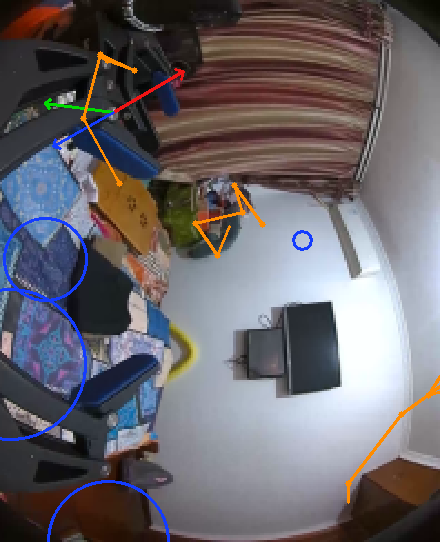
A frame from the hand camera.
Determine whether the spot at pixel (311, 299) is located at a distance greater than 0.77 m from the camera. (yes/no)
Yes
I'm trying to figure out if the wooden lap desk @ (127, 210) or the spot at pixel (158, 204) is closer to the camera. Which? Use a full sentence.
Checking the wooden lap desk @ (127, 210) against the spot at pixel (158, 204), the one with less depth is the wooden lap desk @ (127, 210).
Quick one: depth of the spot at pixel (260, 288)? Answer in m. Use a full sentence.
The distance between the lens and the spot at pixel (260, 288) is 1.83 m.
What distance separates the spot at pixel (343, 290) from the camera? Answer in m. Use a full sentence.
The spot at pixel (343, 290) sits 1.68 m from the camera.
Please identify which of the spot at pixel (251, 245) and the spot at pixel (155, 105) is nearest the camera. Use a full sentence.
Between the spot at pixel (155, 105) and the spot at pixel (251, 245), the nearer to the camera turns out to be the spot at pixel (155, 105).
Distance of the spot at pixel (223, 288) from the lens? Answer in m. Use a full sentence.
The distance between the camera and the spot at pixel (223, 288) comes out to 1.88 m.
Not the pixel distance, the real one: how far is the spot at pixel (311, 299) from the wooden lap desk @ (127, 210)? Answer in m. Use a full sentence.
The real-world distance between the spot at pixel (311, 299) and the wooden lap desk @ (127, 210) is approximately 1.61 m.
